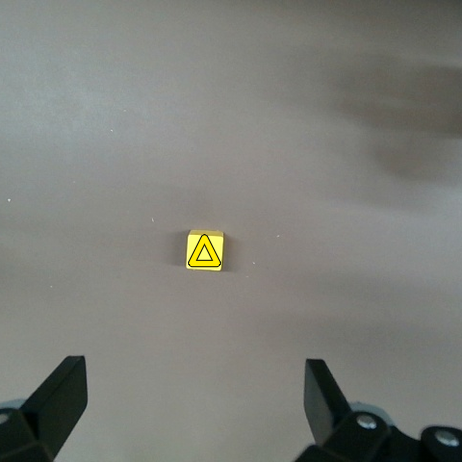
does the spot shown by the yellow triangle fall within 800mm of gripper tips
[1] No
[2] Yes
[2] Yes
